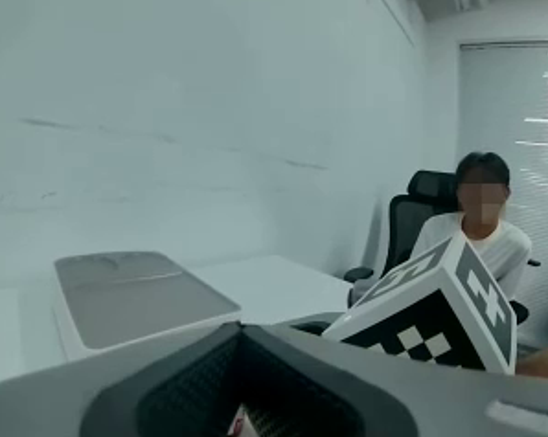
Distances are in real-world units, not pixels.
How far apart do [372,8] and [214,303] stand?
1.639 meters

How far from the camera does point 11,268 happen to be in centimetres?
38.4

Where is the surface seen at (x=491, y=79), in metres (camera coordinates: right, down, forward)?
(1.821, -1.081, 1.836)

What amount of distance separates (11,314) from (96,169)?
0.306 meters

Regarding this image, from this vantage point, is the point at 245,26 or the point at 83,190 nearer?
the point at 83,190

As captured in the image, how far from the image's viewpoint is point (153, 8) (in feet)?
1.551

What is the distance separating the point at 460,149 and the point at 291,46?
1918mm

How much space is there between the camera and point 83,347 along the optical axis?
0.216 meters

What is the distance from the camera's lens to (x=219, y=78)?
2.115ft

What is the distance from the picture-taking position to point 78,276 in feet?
1.101

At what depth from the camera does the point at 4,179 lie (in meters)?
0.349

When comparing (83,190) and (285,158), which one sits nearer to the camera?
(83,190)

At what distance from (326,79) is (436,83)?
172.3cm

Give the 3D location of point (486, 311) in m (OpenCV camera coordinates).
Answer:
(0.096, 0.043, 0.110)

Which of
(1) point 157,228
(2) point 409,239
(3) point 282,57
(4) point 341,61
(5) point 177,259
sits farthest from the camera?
(2) point 409,239

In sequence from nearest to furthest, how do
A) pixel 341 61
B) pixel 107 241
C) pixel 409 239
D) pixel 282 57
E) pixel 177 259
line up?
pixel 107 241, pixel 177 259, pixel 282 57, pixel 341 61, pixel 409 239

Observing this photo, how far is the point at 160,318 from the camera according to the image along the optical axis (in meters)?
0.294

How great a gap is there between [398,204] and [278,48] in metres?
1.039

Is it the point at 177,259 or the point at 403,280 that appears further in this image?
the point at 177,259

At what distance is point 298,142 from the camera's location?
0.937 metres

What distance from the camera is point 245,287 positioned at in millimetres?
644

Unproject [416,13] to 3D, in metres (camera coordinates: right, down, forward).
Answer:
(1.239, -1.667, 1.858)

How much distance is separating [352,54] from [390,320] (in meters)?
1.306
